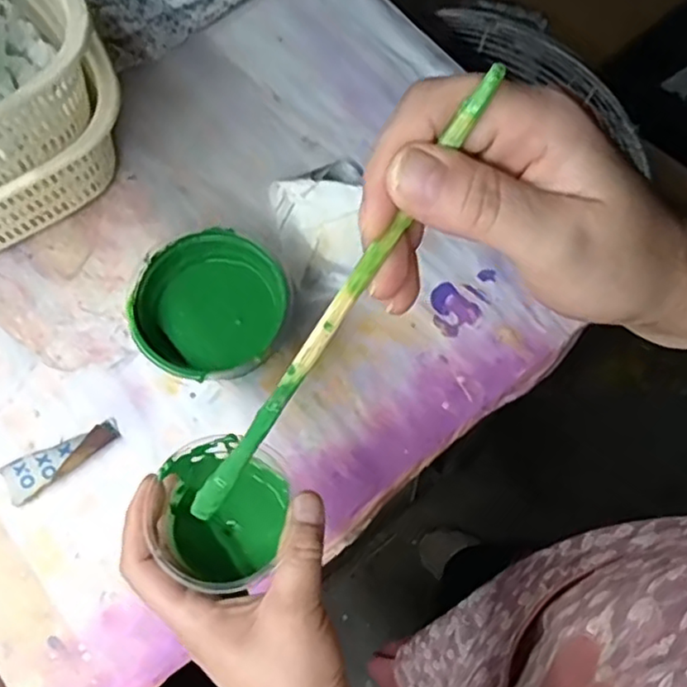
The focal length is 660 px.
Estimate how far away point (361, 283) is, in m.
0.223
